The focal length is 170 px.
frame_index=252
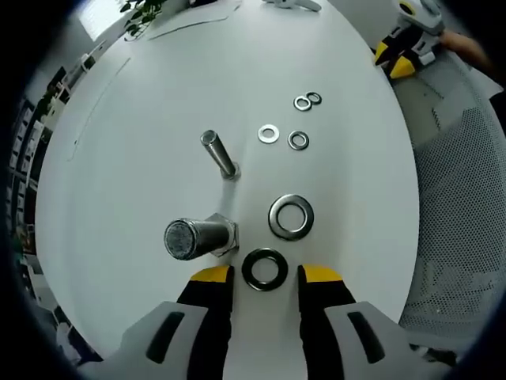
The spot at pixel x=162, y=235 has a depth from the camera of 13.1 cm.
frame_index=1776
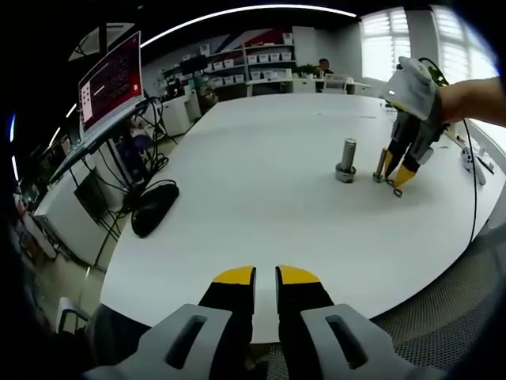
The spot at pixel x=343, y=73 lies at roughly 316.7 cm from the camera.
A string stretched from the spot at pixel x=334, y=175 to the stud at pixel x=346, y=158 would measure 4.3 cm.
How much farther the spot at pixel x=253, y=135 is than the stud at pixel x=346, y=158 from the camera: 20.4 cm.
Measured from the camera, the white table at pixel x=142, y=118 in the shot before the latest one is 15.9 cm away.
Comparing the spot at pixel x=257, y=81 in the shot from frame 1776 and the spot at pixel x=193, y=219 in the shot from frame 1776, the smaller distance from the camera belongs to the spot at pixel x=193, y=219 in the shot from frame 1776.
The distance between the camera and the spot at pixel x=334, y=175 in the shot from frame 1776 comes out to 26.6 cm.
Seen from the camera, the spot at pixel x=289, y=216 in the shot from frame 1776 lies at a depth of 21.3 cm.
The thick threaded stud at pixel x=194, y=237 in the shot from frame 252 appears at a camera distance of 6.4 cm.
